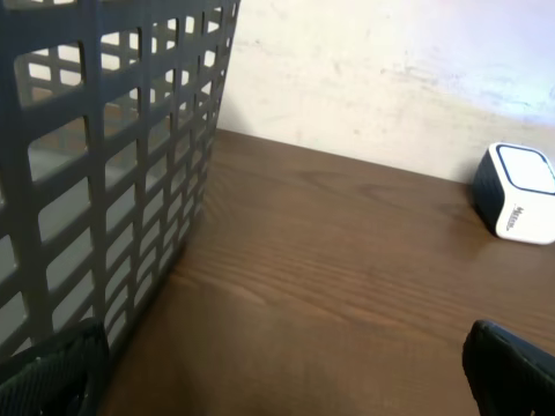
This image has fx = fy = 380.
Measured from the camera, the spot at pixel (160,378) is 0.26 m away.
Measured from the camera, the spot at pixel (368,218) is 0.47 m away.
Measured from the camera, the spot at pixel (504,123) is 0.54 m away.
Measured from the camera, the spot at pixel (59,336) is 0.08 m away.
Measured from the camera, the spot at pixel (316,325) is 0.31 m away.
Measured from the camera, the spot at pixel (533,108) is 0.52 m away.
